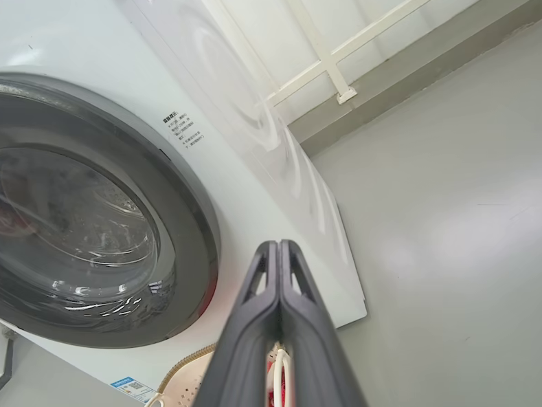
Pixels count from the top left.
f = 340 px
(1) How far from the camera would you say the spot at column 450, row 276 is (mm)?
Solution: 580 mm.
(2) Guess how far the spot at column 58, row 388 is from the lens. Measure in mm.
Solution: 1170 mm.
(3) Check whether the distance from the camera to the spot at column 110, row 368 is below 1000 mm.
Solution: Yep.
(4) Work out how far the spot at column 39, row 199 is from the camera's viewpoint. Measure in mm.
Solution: 498 mm.
